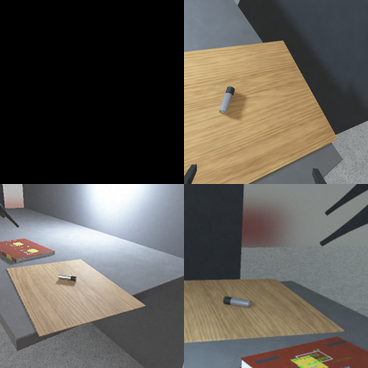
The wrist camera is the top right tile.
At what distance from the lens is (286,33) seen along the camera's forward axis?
91.4cm

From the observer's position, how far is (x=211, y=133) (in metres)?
0.345

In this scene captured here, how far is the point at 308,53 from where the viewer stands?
0.870m

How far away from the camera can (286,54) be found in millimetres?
516

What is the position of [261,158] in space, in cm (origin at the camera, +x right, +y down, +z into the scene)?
(-2.5, 11.0, 36.6)

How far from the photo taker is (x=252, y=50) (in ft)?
1.552

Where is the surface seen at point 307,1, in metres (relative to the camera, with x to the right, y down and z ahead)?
(0.108, -0.314, 0.799)

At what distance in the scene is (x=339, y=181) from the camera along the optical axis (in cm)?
123.3

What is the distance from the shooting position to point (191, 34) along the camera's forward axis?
41.9cm

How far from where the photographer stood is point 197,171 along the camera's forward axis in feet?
1.014

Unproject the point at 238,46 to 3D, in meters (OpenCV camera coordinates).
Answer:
(-0.078, -0.094, 0.458)

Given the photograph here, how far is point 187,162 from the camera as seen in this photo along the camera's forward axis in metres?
0.308
